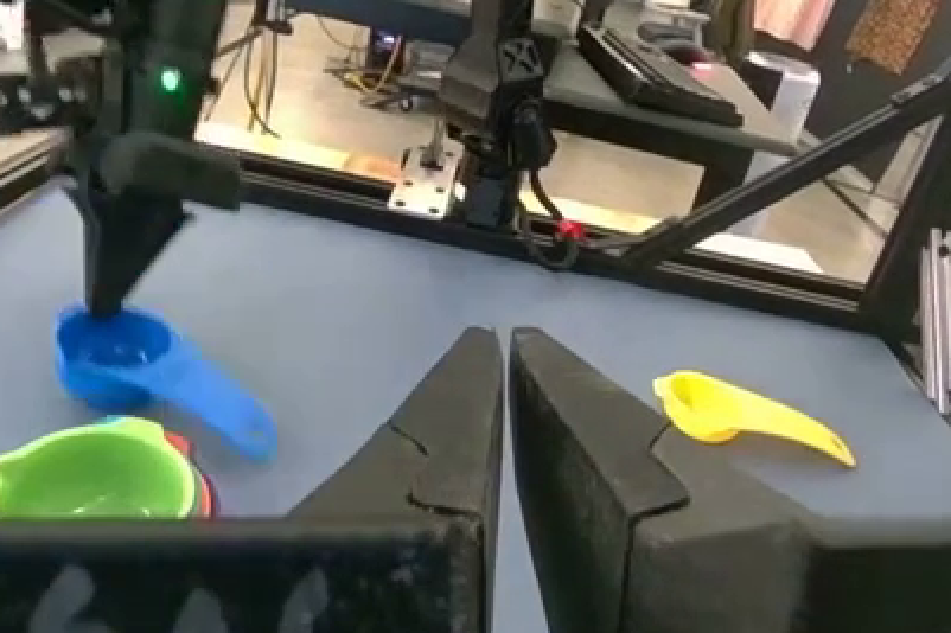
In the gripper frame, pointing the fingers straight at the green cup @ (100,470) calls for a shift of 0.146 m left and 0.142 m down.
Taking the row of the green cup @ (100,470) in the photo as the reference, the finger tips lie above it.
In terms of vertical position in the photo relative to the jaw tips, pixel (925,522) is further down.
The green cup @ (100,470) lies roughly 0.258 m from the fingertips.
